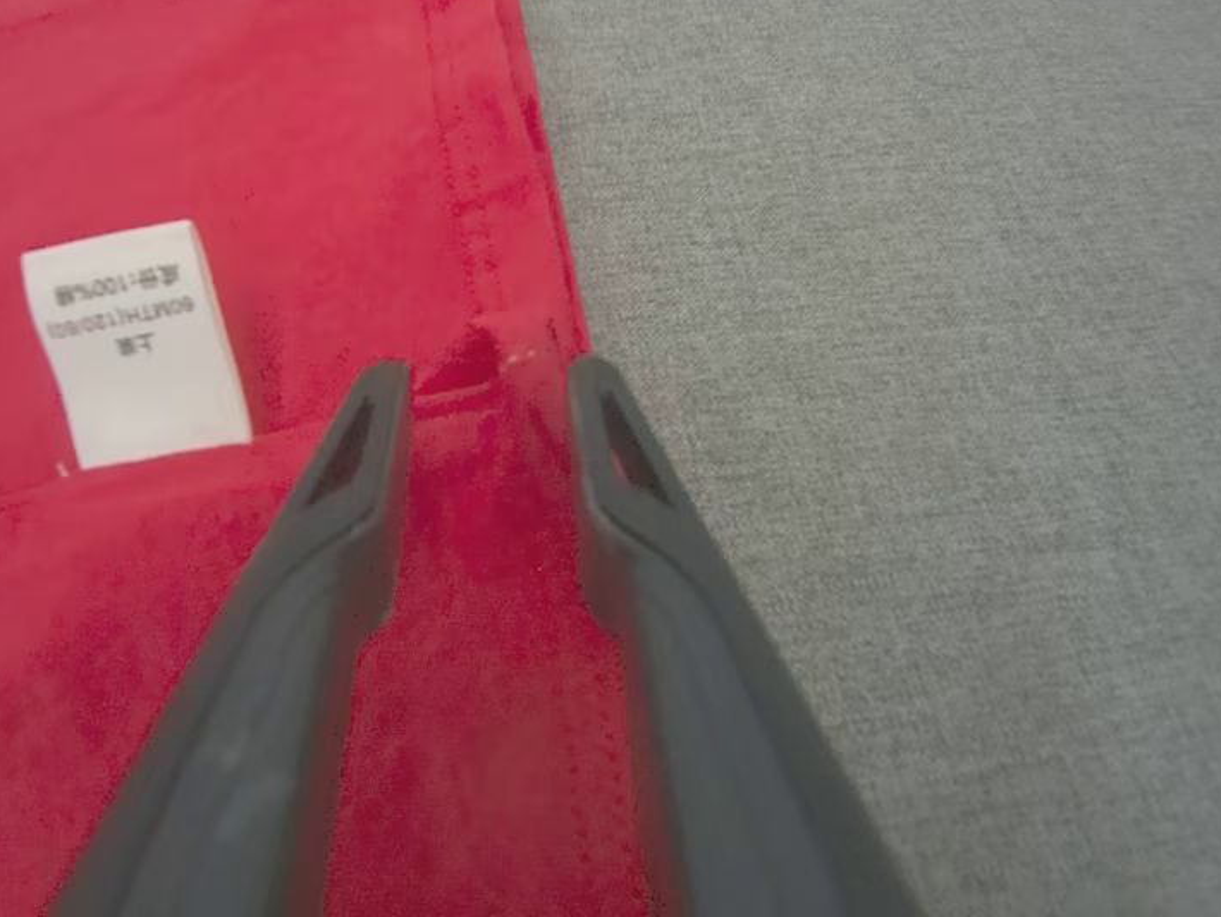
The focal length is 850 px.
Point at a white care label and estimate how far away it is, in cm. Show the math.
Location: (122, 300)
Edge pixels: (105, 236), (164, 455)
Apparent span = sqrt((164 - 105)^2 + (455 - 236)^2) = 227 px
Actual span: about 3.5 cm
Depth = focal length * actual span / apparent span = 850 * 3.5 / 227 = 13.1 cm
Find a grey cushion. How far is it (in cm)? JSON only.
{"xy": [1101, 260], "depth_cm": 16.1}
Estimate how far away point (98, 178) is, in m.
0.179
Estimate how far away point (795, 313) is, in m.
0.152
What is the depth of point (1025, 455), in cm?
13.8
